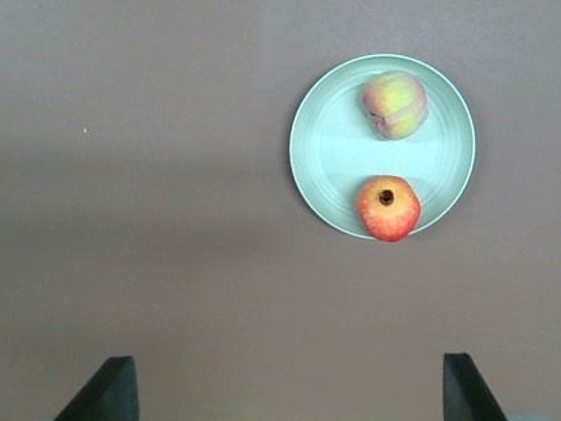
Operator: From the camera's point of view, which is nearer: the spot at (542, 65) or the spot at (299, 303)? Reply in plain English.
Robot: The spot at (542, 65) is in front.
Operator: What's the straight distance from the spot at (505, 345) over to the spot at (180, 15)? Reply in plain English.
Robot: Estimated: 59.7 cm.
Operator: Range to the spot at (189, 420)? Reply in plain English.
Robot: The spot at (189, 420) sits about 74.7 cm away.
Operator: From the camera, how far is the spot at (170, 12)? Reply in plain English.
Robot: About 62.0 cm.
